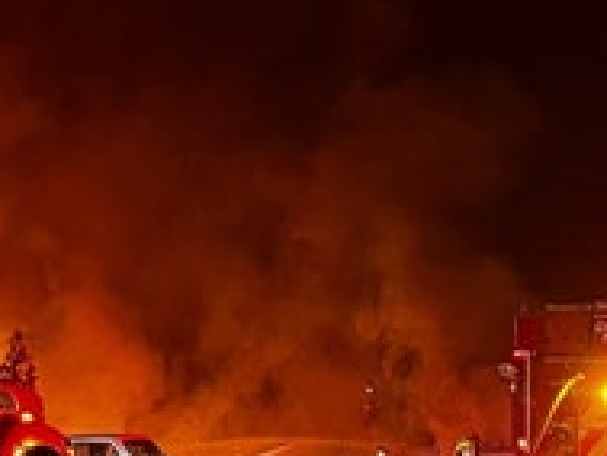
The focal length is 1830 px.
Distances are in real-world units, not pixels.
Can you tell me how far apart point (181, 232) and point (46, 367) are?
435cm

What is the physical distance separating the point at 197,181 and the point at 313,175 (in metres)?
2.55

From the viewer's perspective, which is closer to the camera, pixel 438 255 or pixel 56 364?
pixel 56 364

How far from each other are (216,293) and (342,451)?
6186mm

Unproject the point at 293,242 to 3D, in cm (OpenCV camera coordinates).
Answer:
(-19, 28, 3500)

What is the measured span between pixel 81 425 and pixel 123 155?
471 centimetres

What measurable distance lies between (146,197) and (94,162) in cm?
140

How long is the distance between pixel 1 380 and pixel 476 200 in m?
26.1

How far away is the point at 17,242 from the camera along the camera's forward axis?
29.9 meters

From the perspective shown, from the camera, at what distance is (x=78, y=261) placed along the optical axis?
30.9 m

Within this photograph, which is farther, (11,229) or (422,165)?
(422,165)

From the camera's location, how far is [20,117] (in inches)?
1177

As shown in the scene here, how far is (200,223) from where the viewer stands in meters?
33.5

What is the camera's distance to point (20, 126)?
29916 millimetres

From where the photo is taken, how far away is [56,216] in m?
30.6

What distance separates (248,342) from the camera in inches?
1386

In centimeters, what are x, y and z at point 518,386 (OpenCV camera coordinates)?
(186, 139, 1615)

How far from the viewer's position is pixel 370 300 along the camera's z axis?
1440 inches

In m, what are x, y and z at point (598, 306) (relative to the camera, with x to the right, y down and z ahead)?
(2.47, 0.67, 15.73)

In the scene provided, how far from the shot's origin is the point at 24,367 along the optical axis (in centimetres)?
1338

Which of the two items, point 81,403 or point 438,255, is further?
point 438,255
